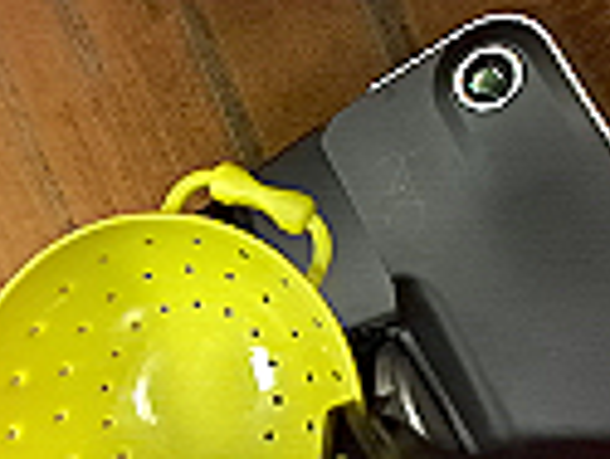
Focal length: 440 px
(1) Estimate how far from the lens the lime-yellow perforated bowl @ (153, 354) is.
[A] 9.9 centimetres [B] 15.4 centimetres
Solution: B
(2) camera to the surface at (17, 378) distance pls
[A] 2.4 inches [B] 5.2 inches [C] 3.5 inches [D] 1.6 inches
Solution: B
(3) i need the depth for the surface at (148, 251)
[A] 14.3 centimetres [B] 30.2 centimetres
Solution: A
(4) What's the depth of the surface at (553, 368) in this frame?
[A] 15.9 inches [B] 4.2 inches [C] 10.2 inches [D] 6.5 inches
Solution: A
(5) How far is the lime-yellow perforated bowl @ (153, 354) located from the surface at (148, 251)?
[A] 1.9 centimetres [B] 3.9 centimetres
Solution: B
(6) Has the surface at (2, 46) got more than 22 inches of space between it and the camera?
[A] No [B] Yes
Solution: B
